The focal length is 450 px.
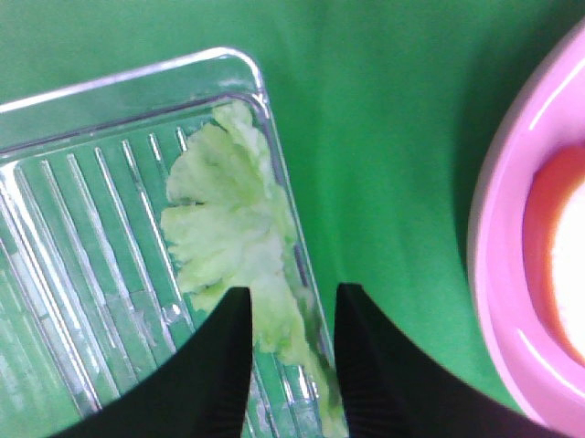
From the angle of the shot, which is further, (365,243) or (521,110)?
(365,243)

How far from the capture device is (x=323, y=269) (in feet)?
0.625

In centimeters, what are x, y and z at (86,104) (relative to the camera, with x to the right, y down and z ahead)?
(-7.7, -3.6, 17.1)

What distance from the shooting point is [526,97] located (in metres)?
0.141

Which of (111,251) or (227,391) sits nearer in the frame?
(227,391)

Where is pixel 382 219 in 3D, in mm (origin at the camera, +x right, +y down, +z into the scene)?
(37, 8, 184)

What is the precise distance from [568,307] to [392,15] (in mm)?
124

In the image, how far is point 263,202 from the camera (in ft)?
0.575

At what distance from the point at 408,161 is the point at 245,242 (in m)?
0.072

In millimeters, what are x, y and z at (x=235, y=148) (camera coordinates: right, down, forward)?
(-21, -20, 173)

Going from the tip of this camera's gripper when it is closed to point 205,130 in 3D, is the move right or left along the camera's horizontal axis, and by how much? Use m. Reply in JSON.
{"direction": "left", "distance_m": 0.033}

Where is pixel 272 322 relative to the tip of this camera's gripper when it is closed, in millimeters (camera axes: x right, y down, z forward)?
(-8, 21, 70)

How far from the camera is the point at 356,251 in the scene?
0.188m

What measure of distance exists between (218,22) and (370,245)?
0.343 feet

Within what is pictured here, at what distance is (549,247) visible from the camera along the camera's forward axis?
0.531ft

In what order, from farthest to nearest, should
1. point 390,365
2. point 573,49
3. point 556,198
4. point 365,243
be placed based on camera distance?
point 365,243, point 556,198, point 573,49, point 390,365

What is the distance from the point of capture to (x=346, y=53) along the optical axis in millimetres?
165

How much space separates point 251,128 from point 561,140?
113mm

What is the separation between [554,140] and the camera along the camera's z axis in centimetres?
16.4

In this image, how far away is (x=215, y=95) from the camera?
0.169 meters

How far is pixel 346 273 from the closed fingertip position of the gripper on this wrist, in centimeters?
7.4

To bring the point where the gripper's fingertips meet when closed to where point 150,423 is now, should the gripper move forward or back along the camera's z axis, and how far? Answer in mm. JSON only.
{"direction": "back", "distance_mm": 59}

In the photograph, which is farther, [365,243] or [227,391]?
[365,243]

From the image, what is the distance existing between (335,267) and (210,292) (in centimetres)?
5.4

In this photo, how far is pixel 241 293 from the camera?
111 mm

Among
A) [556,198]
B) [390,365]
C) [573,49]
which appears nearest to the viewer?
[390,365]

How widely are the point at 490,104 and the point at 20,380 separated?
0.767ft
